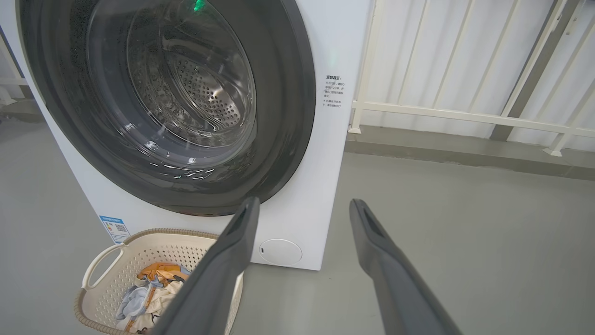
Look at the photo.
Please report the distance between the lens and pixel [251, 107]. About 0.391m from the camera.
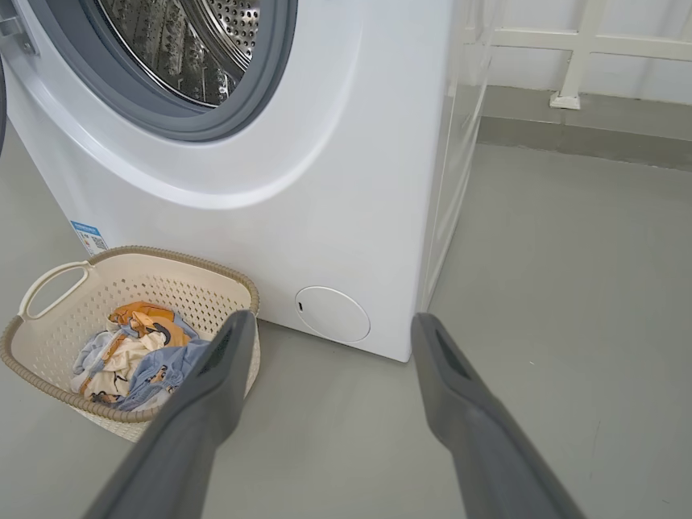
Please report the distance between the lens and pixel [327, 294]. About 0.500m from the camera.
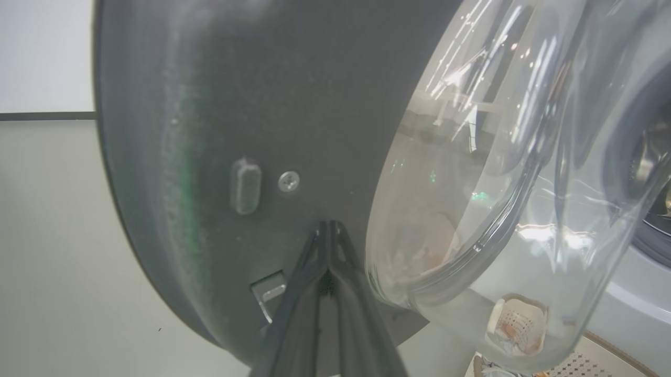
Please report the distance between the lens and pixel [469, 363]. About 0.476m from the camera.
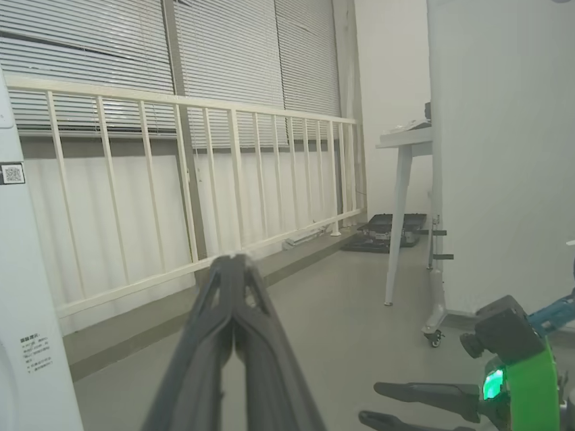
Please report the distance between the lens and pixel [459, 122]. About 1.124m from the camera.
